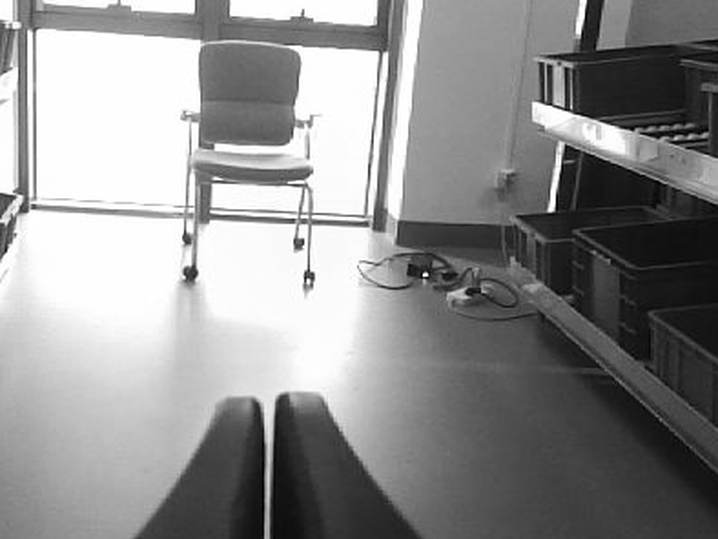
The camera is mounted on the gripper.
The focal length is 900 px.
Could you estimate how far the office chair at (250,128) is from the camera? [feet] Its depth is about 12.0 feet.
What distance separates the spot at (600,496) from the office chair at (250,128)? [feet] Somewhere around 7.0 feet.
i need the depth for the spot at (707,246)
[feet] Depth: 8.4 feet.
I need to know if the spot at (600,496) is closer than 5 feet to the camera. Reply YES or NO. NO.
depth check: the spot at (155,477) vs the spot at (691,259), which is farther It's the spot at (691,259).
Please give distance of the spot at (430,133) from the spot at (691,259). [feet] Approximately 5.5 feet.
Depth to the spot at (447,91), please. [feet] 13.0 feet or so.
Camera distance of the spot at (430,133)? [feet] Roughly 13.2 feet.
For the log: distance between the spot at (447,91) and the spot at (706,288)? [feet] Around 6.1 feet, point to point.
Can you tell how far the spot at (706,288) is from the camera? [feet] 7.7 feet, roughly.
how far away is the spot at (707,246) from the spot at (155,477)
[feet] Close to 5.2 feet.
